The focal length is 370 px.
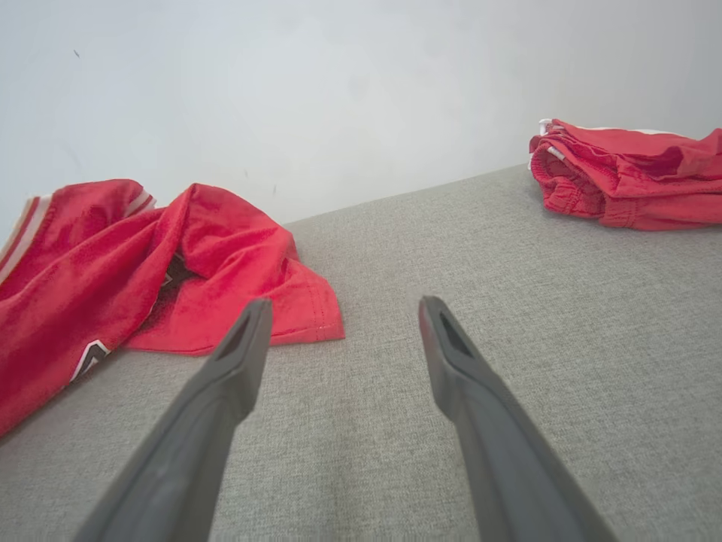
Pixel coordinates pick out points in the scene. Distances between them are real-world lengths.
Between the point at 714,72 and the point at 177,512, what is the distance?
777mm

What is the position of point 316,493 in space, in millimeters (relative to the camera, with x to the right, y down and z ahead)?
(-19, 96, 150)

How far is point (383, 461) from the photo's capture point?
15.6 centimetres

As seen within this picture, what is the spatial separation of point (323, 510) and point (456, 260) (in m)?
0.18

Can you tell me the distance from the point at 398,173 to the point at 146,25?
1.278ft

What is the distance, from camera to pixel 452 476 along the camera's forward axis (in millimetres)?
145

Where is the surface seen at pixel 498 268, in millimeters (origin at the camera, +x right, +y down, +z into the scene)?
(93, -2, 250)

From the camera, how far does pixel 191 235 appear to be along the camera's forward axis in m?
0.27

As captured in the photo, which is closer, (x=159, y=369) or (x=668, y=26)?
(x=159, y=369)

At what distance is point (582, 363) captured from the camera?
0.571 feet

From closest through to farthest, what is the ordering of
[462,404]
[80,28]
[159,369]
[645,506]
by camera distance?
[462,404]
[645,506]
[159,369]
[80,28]

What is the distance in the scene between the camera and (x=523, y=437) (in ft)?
0.21

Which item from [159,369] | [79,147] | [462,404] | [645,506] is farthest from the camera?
[79,147]

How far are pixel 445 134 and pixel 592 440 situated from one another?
0.51 meters

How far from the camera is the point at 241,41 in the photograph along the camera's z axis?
0.50 meters

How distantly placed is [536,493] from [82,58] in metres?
0.68

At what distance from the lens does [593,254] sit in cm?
24.0

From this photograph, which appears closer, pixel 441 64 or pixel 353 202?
pixel 441 64

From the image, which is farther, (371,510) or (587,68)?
(587,68)

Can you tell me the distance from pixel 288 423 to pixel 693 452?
6.83 inches

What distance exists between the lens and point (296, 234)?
1.279 feet

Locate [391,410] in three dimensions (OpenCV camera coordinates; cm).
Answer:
(1.5, 6.8, 17.5)

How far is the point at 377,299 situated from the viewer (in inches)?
9.83
